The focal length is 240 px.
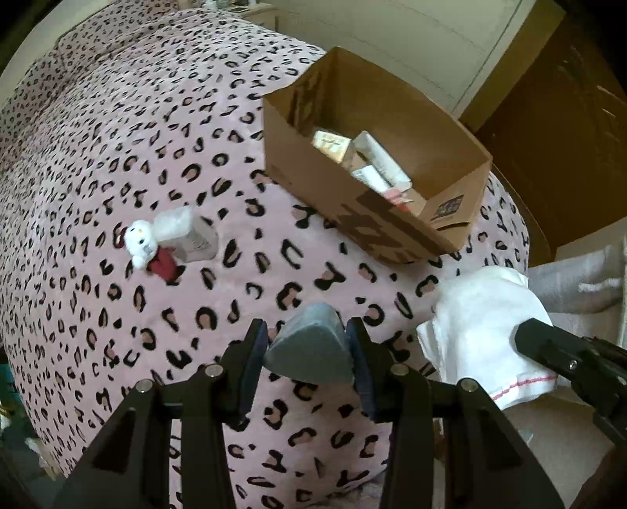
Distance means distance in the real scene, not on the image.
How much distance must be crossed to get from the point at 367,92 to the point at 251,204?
223 mm

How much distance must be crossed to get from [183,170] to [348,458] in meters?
0.53

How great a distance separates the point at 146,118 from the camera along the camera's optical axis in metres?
0.38

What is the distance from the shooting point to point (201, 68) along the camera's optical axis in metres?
0.43

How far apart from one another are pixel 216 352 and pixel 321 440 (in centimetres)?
19.7

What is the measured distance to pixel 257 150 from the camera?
350mm

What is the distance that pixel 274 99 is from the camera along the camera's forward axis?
0.632 feet

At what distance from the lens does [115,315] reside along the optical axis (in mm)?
291

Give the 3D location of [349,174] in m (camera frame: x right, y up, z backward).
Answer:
(0.034, 0.071, -0.184)

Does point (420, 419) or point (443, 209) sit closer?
point (420, 419)

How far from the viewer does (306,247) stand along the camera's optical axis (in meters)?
0.33

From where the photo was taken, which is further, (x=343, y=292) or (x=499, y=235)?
(x=499, y=235)

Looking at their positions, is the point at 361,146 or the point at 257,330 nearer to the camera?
the point at 257,330

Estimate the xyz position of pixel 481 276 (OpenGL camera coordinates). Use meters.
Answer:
(0.110, -0.009, -0.124)

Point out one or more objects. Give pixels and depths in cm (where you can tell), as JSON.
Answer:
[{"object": "grey wedge-shaped block", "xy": [312, 349], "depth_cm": 9.2}, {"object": "bed cover", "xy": [118, 118]}, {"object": "plush cat", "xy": [145, 245], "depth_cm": 28.0}, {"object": "brown cardboard box", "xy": [353, 219], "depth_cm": 26.9}]

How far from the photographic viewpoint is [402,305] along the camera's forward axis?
1.078 ft

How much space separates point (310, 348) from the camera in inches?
3.63

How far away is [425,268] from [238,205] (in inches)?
11.62
